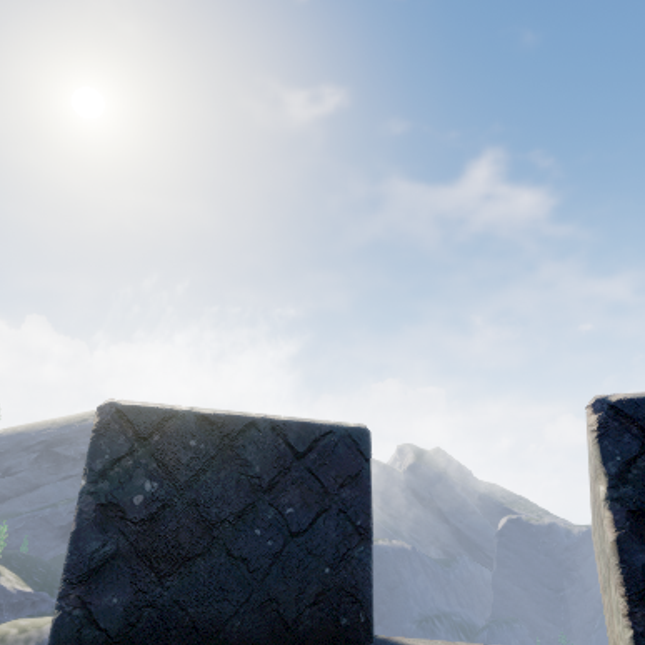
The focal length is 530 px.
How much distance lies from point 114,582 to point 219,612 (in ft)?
1.47

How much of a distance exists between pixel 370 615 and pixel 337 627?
182 mm

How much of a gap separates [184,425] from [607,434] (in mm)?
1797

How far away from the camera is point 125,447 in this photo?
2.38 m

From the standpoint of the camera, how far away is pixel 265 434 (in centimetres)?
264

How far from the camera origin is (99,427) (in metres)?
2.38

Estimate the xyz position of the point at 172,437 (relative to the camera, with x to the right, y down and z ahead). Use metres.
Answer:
(-0.67, 0.52, 2.47)

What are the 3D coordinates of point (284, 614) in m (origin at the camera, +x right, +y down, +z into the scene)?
(-0.16, 1.27, 2.43)

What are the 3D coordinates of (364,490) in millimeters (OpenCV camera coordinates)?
(215, 846, 2749)

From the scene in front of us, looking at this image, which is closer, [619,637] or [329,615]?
[619,637]

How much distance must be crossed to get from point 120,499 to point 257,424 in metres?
0.67

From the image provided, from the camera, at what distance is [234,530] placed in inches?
96.5

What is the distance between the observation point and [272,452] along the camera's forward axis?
2628mm

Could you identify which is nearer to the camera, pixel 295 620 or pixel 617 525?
pixel 617 525

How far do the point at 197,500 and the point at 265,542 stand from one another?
1.20 feet

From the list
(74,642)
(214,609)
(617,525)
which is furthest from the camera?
(214,609)

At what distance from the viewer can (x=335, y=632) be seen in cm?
249

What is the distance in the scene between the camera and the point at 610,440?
206 centimetres

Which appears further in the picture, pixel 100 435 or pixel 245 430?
pixel 245 430

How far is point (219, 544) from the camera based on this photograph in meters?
2.41

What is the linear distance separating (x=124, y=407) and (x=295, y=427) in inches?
32.0

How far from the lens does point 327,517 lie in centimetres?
263

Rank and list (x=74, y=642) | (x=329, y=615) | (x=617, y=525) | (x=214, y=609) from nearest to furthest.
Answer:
(x=617, y=525), (x=74, y=642), (x=214, y=609), (x=329, y=615)
